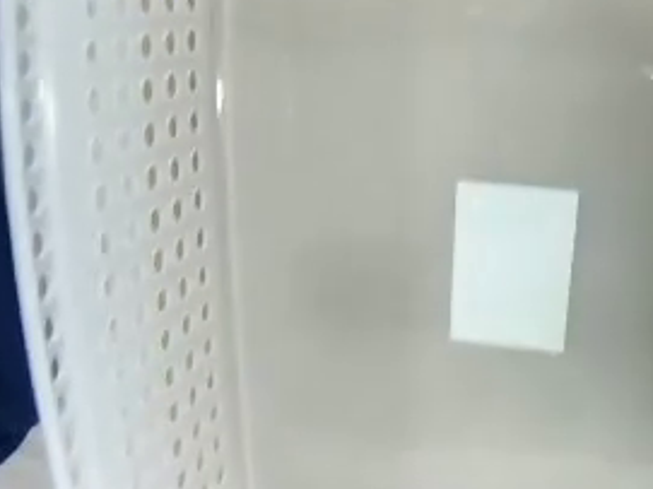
> How much extra distance from the camera does the point at (389, 461) have compared with the point at (73, 225) (m)?
0.072
> What is the Euclidean distance between the point at (606, 167) and the point at (386, 343) (m)?
0.088
> Measure how far the point at (574, 299) and the point at (389, 461) are from each other. (Unit: m)
0.084
> what is distance of the point at (155, 285) to the camera
(Unit: m)
0.248
